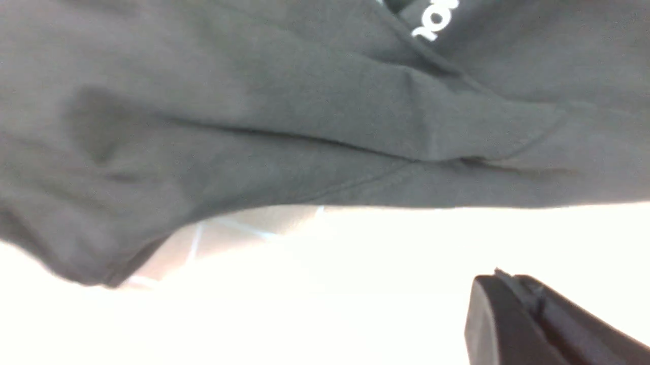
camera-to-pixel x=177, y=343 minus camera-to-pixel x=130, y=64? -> 37 millimetres
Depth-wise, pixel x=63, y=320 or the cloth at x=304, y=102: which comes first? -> the cloth at x=304, y=102
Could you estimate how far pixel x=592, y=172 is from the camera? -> 186 millimetres
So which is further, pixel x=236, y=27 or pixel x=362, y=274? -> pixel x=362, y=274
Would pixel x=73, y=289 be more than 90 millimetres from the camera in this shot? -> yes
